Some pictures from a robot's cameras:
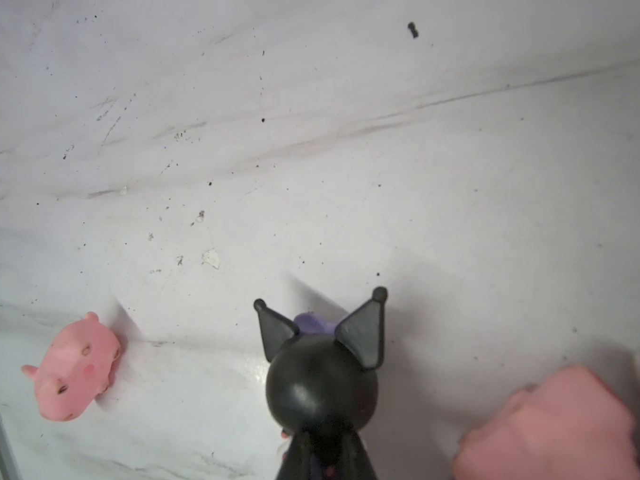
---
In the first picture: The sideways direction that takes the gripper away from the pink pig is right.
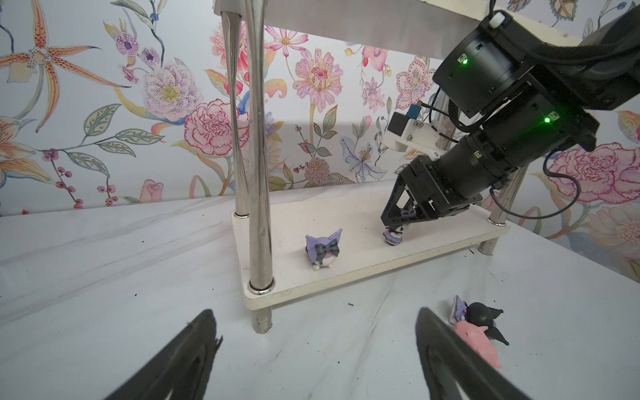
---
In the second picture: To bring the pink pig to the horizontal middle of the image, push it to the left.
